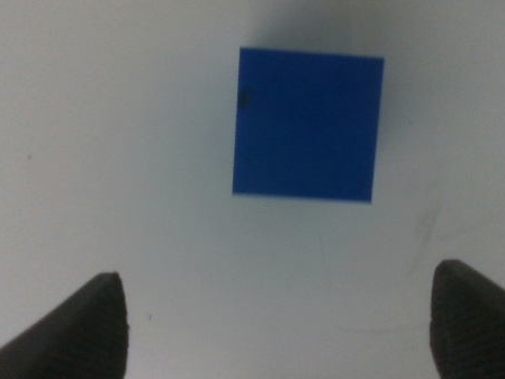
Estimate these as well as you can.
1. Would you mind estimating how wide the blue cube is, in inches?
Best guess: 1.9 inches.
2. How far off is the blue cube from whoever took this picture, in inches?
It's 6.7 inches away.
